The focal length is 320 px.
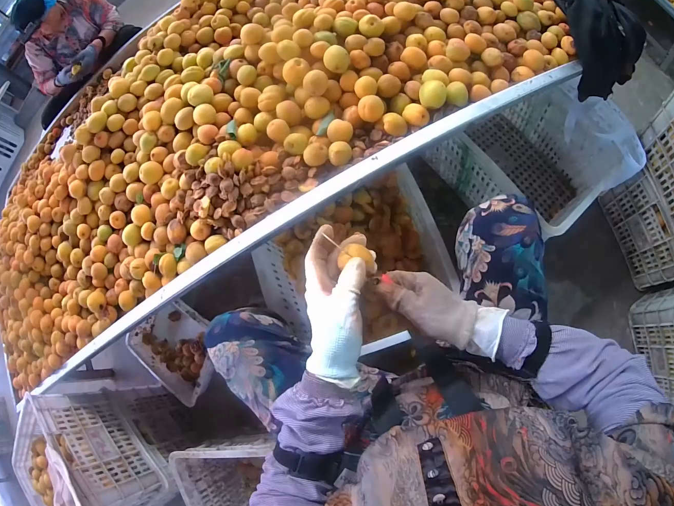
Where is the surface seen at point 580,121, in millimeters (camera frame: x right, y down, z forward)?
(618, -337, 569)

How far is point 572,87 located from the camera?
1.784 feet

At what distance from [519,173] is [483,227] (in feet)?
1.965

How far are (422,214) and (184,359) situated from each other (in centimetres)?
81.2

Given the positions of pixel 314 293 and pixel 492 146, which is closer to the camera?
pixel 314 293

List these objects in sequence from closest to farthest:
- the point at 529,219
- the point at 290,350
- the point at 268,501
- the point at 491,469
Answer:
the point at 491,469, the point at 268,501, the point at 529,219, the point at 290,350

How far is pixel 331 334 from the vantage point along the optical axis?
0.311m

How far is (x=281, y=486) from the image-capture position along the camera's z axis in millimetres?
271

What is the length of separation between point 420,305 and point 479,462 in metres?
0.172

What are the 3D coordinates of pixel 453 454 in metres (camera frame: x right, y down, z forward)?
(0.116, 0.194, 0.247)

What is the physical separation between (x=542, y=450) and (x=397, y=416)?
0.577 feet

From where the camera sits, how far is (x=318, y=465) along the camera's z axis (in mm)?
291

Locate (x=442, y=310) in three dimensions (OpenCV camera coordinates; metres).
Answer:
(0.108, 0.058, 0.306)

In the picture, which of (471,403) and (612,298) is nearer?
(471,403)

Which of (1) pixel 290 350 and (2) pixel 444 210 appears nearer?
(1) pixel 290 350

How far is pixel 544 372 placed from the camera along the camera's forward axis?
0.890 ft

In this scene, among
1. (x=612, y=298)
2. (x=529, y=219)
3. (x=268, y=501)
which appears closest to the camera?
(x=268, y=501)

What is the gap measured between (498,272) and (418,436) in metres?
0.223

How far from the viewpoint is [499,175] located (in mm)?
589

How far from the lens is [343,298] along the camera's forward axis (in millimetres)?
314

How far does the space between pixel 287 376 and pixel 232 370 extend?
7.8cm

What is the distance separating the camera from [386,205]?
2.384 feet

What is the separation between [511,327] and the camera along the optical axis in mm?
290
